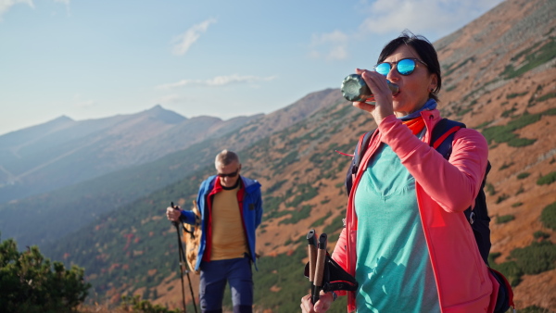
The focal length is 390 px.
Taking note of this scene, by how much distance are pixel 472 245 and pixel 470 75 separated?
139 ft

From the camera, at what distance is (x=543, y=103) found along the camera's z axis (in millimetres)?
18844

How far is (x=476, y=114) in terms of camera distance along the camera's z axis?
26.2 meters

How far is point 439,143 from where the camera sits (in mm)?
1502

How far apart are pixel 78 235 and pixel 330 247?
75989 mm

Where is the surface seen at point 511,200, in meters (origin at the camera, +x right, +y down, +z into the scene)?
(6.89, 1.30, 11.41)

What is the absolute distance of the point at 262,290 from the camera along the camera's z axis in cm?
2003

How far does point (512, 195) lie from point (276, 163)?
1747 inches

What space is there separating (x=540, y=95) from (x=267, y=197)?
29.1 metres

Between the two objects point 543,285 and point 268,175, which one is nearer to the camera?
point 543,285

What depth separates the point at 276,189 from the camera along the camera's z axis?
45469 millimetres

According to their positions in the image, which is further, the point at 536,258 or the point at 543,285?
the point at 536,258

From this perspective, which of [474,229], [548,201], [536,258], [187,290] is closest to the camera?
[474,229]

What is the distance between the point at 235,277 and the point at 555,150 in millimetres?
13634

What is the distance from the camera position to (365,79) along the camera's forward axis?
1.45m

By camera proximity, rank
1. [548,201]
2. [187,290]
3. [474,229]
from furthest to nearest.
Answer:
[187,290] → [548,201] → [474,229]

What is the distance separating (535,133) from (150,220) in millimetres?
62648

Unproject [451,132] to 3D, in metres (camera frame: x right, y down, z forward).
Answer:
(0.68, -0.09, 1.50)

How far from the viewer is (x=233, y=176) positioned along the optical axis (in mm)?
4152

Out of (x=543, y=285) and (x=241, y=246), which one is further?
(x=543, y=285)

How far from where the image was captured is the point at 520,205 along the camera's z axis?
10.3 metres

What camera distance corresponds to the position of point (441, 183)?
1290 millimetres

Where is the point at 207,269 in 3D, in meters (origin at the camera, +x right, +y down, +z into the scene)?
(-0.71, 1.14, 3.89)
